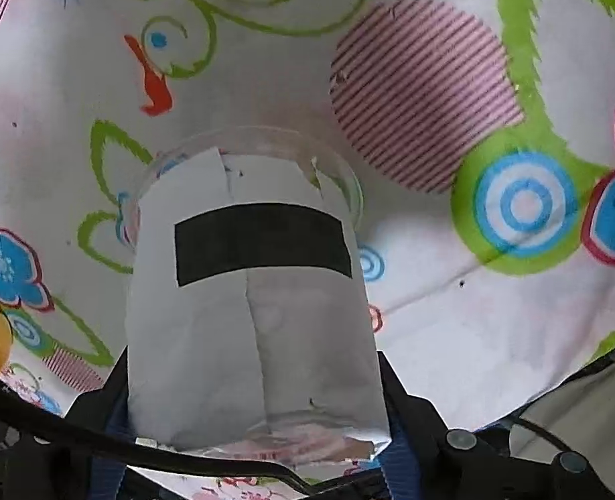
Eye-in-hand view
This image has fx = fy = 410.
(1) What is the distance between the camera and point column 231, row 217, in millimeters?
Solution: 88 mm
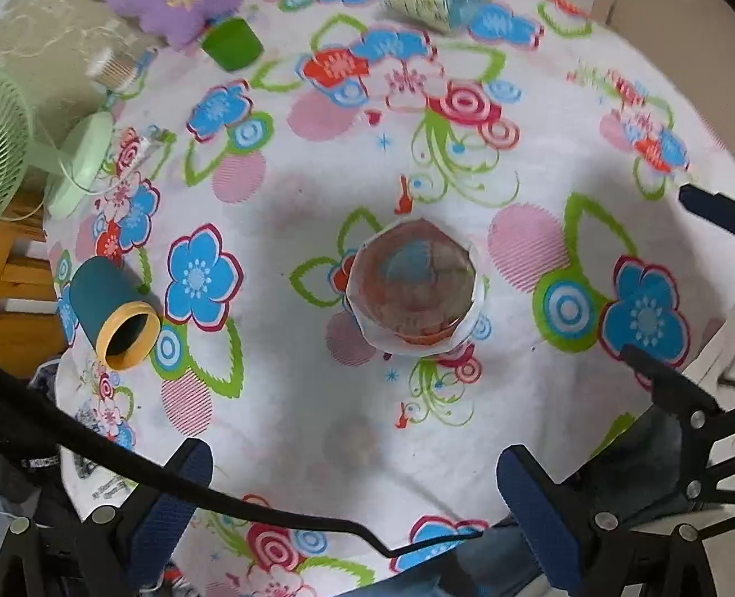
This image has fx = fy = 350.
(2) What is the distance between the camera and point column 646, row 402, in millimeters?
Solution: 176 mm
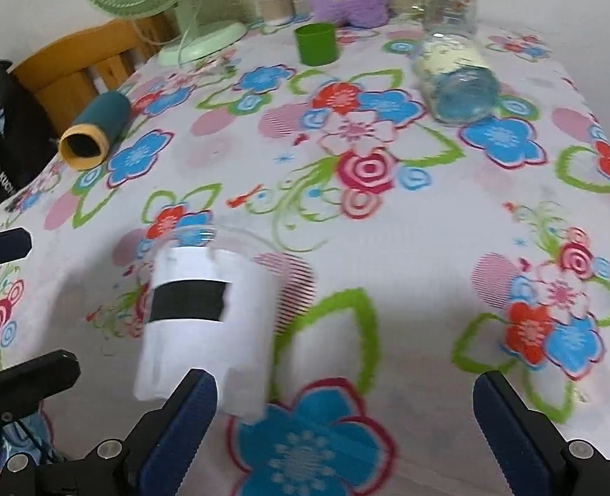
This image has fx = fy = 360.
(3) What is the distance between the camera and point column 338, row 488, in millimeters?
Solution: 141 mm
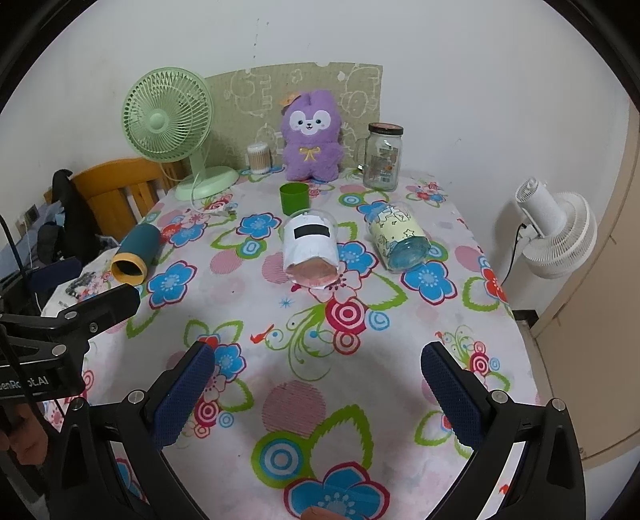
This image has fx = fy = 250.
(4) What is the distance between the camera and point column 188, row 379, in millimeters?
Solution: 81 mm
